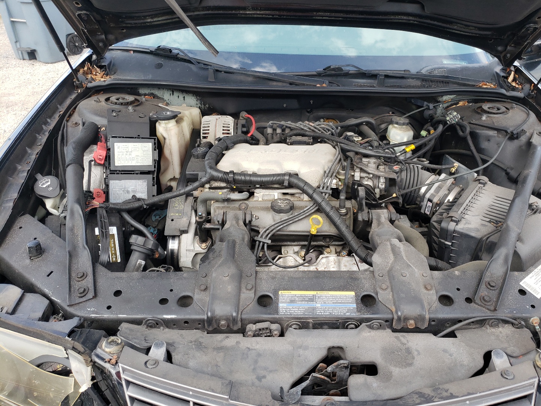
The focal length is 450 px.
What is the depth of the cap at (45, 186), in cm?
116.4
